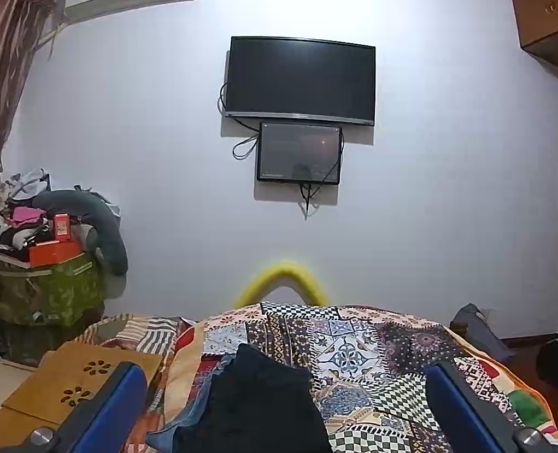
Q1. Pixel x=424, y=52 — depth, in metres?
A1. 1.58 metres

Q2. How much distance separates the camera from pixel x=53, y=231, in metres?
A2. 1.32 metres

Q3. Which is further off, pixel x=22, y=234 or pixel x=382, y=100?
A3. pixel x=382, y=100

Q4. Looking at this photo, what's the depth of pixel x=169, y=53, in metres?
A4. 1.58 metres

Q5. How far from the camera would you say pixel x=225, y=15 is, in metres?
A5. 1.55 metres

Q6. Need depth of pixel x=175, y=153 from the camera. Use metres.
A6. 1.65 metres

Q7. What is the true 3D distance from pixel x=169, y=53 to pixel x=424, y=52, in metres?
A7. 1.39 metres

